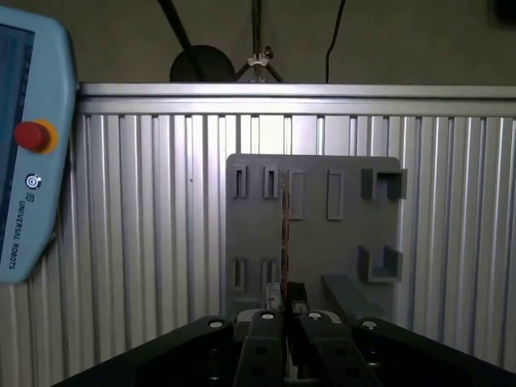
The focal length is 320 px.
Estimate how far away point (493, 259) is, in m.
0.393
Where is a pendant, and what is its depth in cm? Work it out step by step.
Position in the image: (25, 161)
Endpoints: (39, 15), (39, 257)
Apparent span = 257 − 15 = 242 px
True span ≈ 25.7 cm
Distance from the camera = focal length × true span ÷ apparent span = 320 × 25.7 ÷ 242 = 34.0 cm
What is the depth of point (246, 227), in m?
0.380
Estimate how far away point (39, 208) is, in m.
0.344
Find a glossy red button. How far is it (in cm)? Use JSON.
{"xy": [32, 135], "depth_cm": 31.8}
